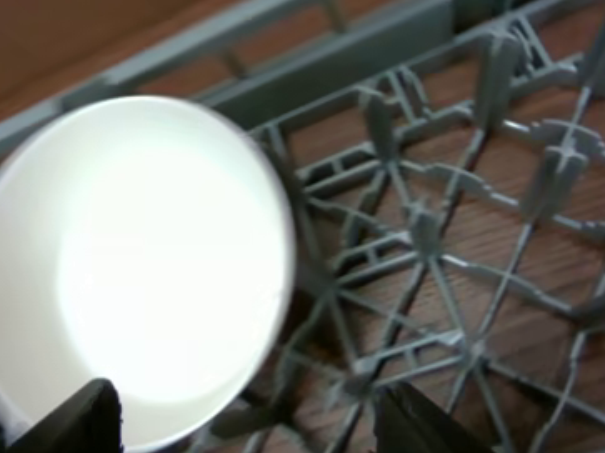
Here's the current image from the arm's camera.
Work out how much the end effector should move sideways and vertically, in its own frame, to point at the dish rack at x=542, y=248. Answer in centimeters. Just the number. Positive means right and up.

14.1, -5.3

